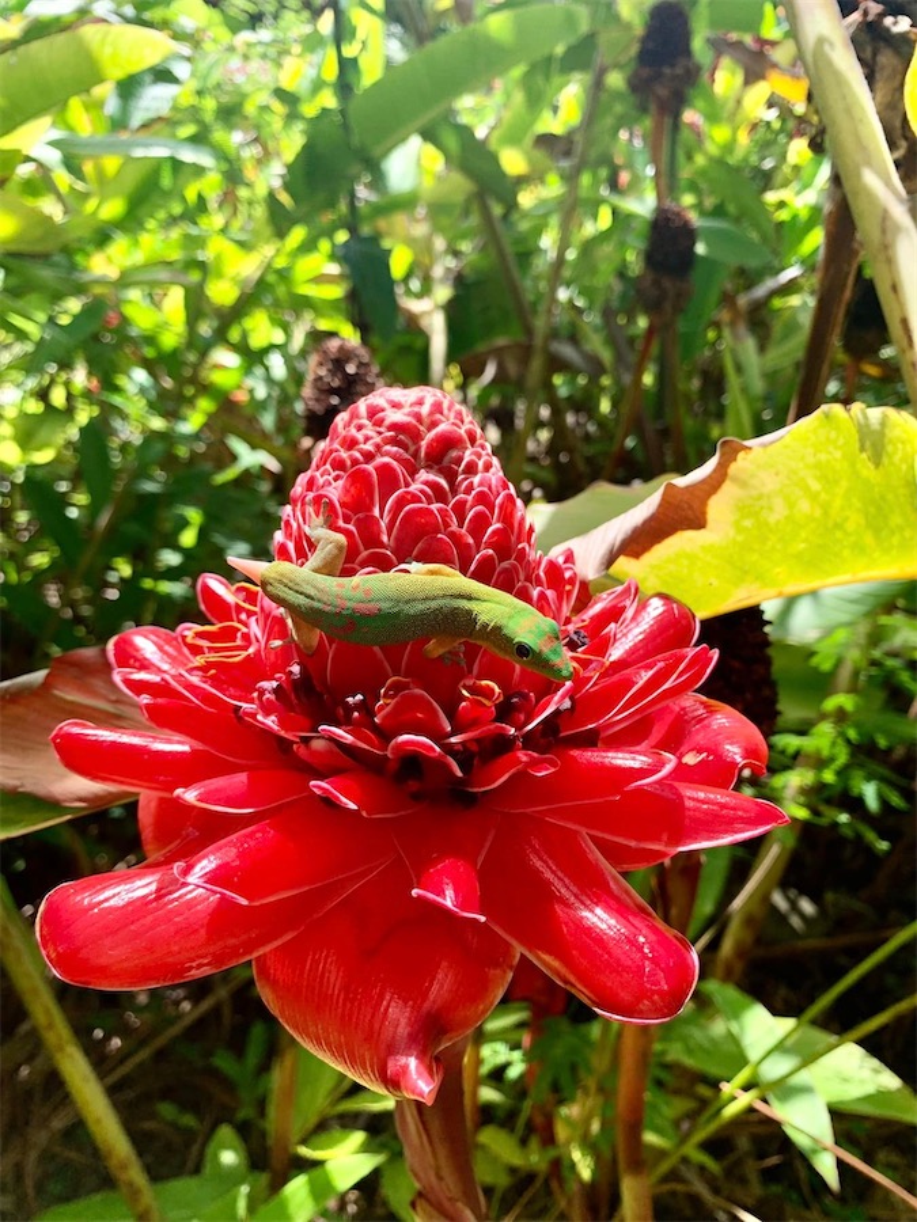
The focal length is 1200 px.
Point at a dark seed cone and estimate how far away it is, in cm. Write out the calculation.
Position in the image: (742, 665)
Edges: (728, 613), (766, 737)
Apparent size = √((766 − 728)² + (737 − 613)²) = 130 px
True size ≈ 3.6 cm
Distance from the camera = focal length × true size / apparent size = 1200 × 3.6 / 130 = 33.2 cm
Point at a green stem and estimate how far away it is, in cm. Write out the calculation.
Position in the image: (556, 274)
Edges: (515, 482), (601, 54)
Apparent size = √((601 − 515)² + (482 − 54)²) = 437 px
True size ≈ 19.1 cm
Distance from the camera = focal length × true size / apparent size = 1200 × 19.1 / 437 = 52.4 cm
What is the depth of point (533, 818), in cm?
26.3
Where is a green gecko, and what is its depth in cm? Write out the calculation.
Position in the image: (406, 607)
Edges: (230, 561), (561, 645)
Apparent size = √((561 − 230)² + (645 − 561)²) = 341 px
True size ≈ 7.7 cm
Distance from the camera = focal length × true size / apparent size = 1200 × 7.7 / 341 = 27.1 cm
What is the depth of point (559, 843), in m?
0.26
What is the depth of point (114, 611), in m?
0.54
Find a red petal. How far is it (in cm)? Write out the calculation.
Position in the image: (158, 929)
Edges: (38, 934), (326, 904)
Apparent size = √((326 − 38)² + (934 − 904)²) = 290 px
True size ≈ 5.8 cm
Distance from the camera = focal length × true size / apparent size = 1200 × 5.8 / 290 = 24.0 cm
